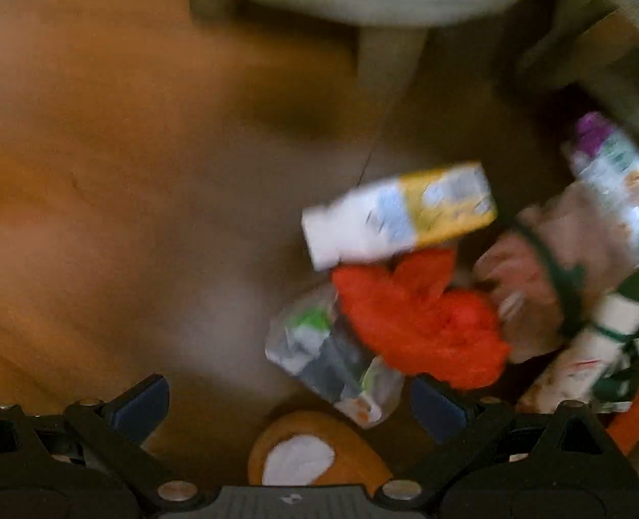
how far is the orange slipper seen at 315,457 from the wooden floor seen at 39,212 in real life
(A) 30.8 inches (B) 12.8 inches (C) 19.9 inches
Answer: B
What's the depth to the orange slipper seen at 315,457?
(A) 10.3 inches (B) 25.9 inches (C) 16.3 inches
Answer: A
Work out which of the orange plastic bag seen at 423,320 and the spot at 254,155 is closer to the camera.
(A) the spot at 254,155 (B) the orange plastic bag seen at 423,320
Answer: B
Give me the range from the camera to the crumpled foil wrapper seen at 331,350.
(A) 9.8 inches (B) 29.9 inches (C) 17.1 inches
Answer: A
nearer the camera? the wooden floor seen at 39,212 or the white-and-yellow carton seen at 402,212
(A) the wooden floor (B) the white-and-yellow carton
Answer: B
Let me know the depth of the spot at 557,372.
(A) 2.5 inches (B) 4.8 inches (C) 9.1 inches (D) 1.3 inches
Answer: C
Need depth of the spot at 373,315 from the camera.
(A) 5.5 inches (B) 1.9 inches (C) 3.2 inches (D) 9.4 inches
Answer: D
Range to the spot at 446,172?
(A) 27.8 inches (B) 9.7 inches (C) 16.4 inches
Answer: B
